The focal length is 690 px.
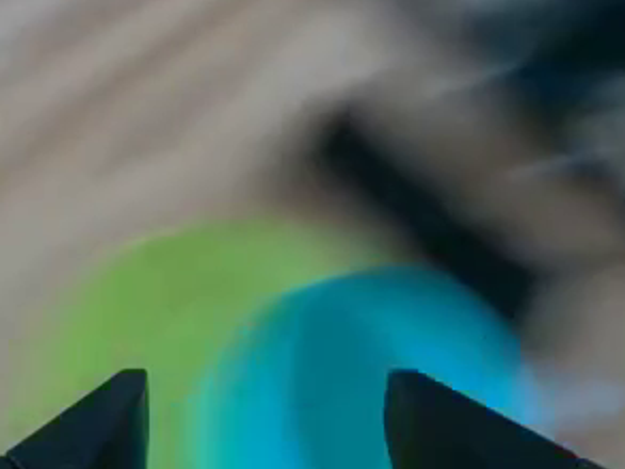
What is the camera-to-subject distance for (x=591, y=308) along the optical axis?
60.1 centimetres

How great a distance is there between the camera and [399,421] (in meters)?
0.100

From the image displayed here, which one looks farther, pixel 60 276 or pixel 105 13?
pixel 105 13

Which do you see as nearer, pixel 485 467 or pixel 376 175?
pixel 485 467

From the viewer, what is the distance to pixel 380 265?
494 millimetres

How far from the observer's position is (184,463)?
34.5cm

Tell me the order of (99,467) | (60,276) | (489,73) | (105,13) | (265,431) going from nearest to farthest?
(99,467)
(265,431)
(60,276)
(105,13)
(489,73)

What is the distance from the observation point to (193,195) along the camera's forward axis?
1.446 feet

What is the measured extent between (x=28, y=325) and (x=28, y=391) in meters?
0.036

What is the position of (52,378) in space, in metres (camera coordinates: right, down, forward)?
(-0.130, 0.072, 0.329)

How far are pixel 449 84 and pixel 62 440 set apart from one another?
62.8 centimetres

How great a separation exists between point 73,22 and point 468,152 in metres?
0.343

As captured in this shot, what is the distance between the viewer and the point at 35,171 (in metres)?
0.388

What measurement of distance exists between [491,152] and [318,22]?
19.0 centimetres

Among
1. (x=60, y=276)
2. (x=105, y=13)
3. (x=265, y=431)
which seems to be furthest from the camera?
(x=105, y=13)

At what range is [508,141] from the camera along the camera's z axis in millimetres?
665

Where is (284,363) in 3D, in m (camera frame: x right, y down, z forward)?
(-0.014, 0.064, 0.341)

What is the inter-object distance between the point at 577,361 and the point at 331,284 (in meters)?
0.292

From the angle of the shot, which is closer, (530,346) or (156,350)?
(156,350)

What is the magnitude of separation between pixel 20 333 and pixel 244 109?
0.242 m

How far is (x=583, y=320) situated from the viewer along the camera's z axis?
0.584 meters

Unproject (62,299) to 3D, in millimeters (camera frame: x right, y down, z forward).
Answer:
(-134, 35, 357)

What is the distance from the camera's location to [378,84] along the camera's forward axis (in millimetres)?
606
